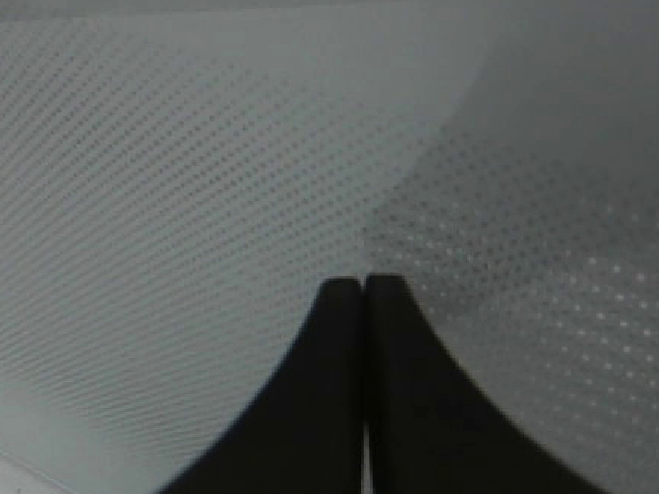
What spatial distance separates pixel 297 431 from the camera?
8.0cm

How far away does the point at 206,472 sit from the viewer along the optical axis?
7.3 centimetres

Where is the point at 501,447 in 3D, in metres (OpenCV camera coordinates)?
(0.017, 0.019, 0.074)

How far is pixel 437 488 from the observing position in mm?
68

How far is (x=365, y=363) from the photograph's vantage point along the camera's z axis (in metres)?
0.101

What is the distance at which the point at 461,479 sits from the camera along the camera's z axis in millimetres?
69

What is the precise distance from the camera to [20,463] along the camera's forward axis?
0.295 m

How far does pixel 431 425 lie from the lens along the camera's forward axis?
0.259 feet

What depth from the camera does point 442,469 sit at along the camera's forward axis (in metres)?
0.071

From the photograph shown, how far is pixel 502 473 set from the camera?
0.070 meters
